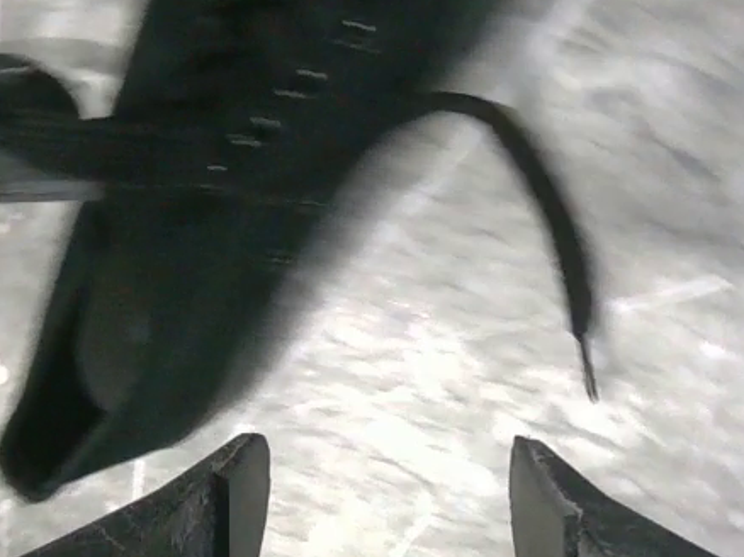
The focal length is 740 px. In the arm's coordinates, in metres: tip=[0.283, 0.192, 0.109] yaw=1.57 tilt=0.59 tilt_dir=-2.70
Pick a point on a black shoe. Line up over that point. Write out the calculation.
Black shoe: pixel (296, 46)
Spot straight below the gripper: (485, 321)
Error right in the image ≈ -0.037 m
Error up in the image ≈ 0.080 m
Image right, in the arm's axes = (cos(yaw), sin(yaw)) = (cos(1.57), sin(1.57)) = (0.001, 1.000)
Image up, in the arm's axes = (-sin(yaw), cos(yaw)) = (-1.000, 0.001)
Move = error right * image right + error up * image up = -0.037 * (0.001, 1.000) + 0.080 * (-1.000, 0.001) = (-0.080, -0.037) m
Target = tip + move = (0.283, 0.192) + (-0.080, -0.037) = (0.203, 0.155) m
Length of the move = sqrt((-0.080)^2 + (-0.037)^2) = 0.088 m
Lined up to begin with (within 0.02 m)? 0.088 >= 0.02, so no
